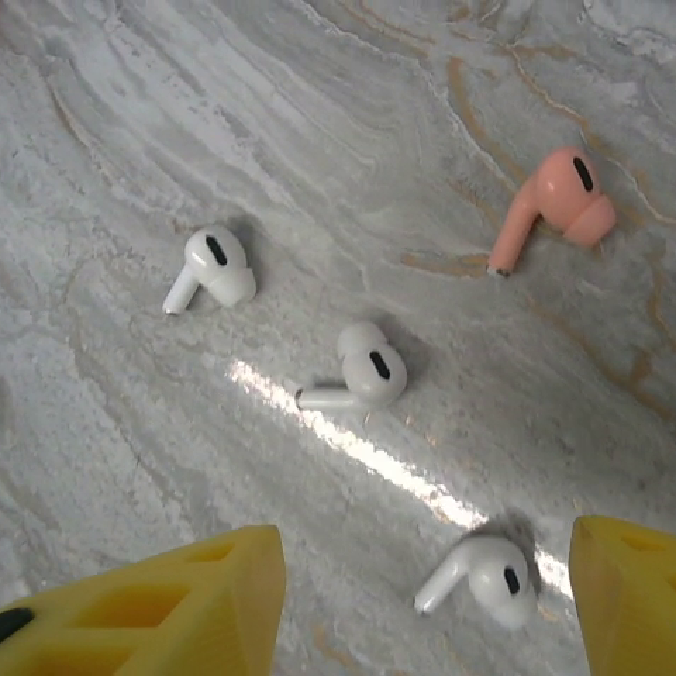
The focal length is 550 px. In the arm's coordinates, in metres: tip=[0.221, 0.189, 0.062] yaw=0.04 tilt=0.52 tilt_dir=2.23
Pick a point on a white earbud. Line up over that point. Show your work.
White earbud: at (495, 564)
Where the gripper would land: (486, 472)
Offset right in the image ~ 0.004 m
Offset up in the image ~ -0.018 m
Image right, in the arm's axes = (cos(yaw), sin(yaw)) = (cos(0.04), sin(0.04)) = (0.999, 0.040)
Image up, in the arm's axes = (-sin(yaw), cos(yaw)) = (-0.040, 0.999)
Move = offset right * image right + offset up * image up = 0.004 * (0.999, 0.040) + (-0.018) * (-0.040, 0.999) = (0.005, -0.018) m
New position = tip + move = (0.221, 0.189) + (0.005, -0.018) = (0.226, 0.171) m
Distance to move = sqrt(0.005**2 + (-0.018)**2) = 0.019 m
Lined up to begin with (within 0.02 m)? 0.019 < 0.02, so yes
